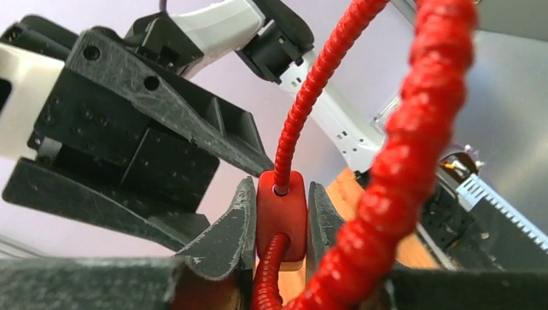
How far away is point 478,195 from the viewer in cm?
55.6

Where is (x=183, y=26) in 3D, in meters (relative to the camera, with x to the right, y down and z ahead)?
(-0.091, -0.130, 0.372)

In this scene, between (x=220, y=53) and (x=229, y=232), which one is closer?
(x=229, y=232)

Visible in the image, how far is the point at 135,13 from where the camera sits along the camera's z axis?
28.33 inches

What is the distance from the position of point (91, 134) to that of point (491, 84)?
2.232ft

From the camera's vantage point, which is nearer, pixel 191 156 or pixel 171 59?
pixel 191 156

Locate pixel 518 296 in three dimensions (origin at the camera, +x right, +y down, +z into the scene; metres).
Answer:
(0.022, 0.013, 0.033)

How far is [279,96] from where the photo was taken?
0.834 meters

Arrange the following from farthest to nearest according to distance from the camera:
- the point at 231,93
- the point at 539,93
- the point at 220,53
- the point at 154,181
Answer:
the point at 231,93 → the point at 539,93 → the point at 220,53 → the point at 154,181

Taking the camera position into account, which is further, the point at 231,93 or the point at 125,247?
the point at 125,247

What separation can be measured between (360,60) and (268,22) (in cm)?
36.7

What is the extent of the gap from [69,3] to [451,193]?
2.516 feet

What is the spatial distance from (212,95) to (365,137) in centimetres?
36.2

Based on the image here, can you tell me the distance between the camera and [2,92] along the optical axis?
186 millimetres

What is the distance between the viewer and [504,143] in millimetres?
568

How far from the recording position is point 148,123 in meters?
0.209

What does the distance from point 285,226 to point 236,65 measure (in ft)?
2.383

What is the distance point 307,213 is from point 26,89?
0.165 metres

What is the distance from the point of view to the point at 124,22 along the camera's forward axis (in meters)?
0.726

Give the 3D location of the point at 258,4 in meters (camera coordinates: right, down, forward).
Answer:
(-0.021, -0.205, 0.497)

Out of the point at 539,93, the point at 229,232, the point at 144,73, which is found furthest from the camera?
the point at 539,93

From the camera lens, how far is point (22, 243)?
932mm

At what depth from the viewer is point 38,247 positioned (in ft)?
3.096
